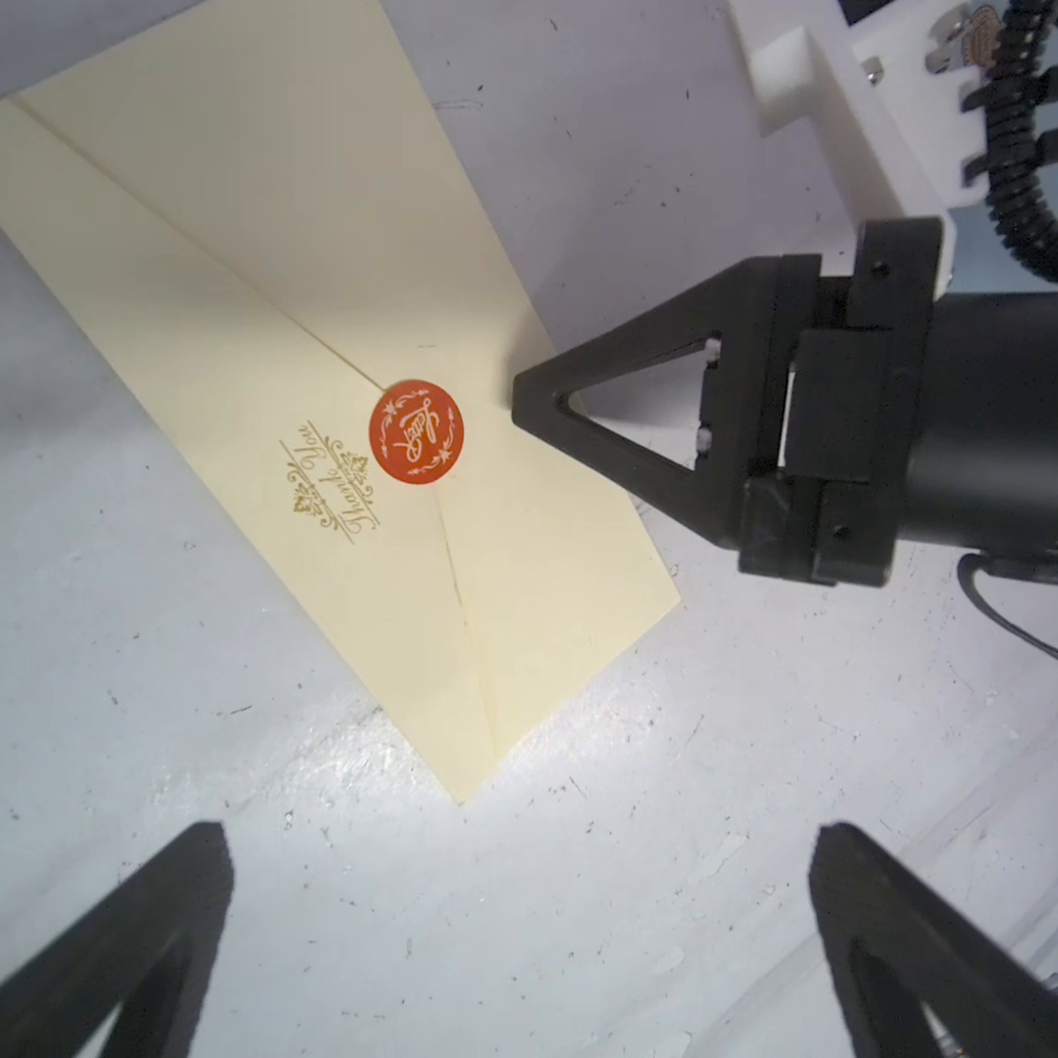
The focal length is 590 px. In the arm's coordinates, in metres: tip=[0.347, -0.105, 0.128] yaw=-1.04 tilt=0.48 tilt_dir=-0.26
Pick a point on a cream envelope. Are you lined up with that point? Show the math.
Cream envelope: at (228, 189)
Spot straight below the gripper: (415, 640)
Offset right in the picture ≈ -0.046 m
Offset up in the picture ≈ 0.122 m
Picture right, in the arm's axes = (cos(yaw), sin(yaw)) = (cos(-1.04), sin(-1.04)) = (0.506, -0.862)
Picture up, in the arm's axes = (-sin(yaw), cos(yaw)) = (0.862, 0.506)
Move = offset right × picture right + offset up × picture up = -0.046 × (0.506, -0.862) + 0.122 × (0.862, 0.506) = (0.082, 0.101) m
New position = tip + move = (0.347, -0.105) + (0.082, 0.101) = (0.429, -0.004) m
Distance to move = √(0.082² + 0.101²) = 0.130 m
Lined up (within 0.02 m)? 0.130 ≥ 0.02, so no
